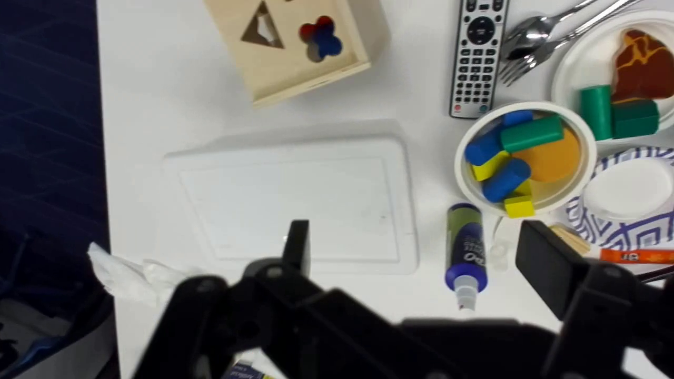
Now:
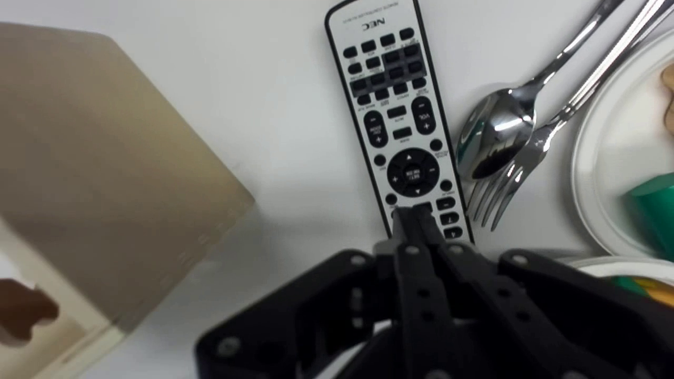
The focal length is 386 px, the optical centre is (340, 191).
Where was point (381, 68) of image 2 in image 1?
out of view
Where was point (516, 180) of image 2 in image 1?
[530, 66]
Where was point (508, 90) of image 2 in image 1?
[542, 18]
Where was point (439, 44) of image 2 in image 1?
out of view
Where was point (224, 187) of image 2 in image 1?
[382, 24]
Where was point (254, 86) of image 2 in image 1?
out of view
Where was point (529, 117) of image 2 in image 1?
[547, 35]
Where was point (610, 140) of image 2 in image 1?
[583, 59]
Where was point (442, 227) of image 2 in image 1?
[483, 79]
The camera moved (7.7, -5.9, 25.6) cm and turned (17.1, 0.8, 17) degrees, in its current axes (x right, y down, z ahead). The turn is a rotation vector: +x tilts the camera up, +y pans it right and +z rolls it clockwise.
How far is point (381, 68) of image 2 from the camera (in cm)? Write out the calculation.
In image 1: out of view, so can't triangulate
Depth ≈ 21.4 cm
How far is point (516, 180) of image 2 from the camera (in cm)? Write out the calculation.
In image 1: (530, 66)
Lens distortion: small
Without the rotation = (530, 66) rotated by (-17.1, -0.8, -17) degrees = (486, 139)
Disparity in y = 139 − 180 = -41 px
Pixels from centre = 139 − 191 = -52 px
Depth = (focal length × move down − pixels from centre × move ahead) ÷ disparity = (386 × (-5.9) − (-52) × 25.6) ÷ (-41) = (-2277.4 − (-1331.2)) ÷ (-41) = -946.2 ÷ (-41) = 23.1 cm
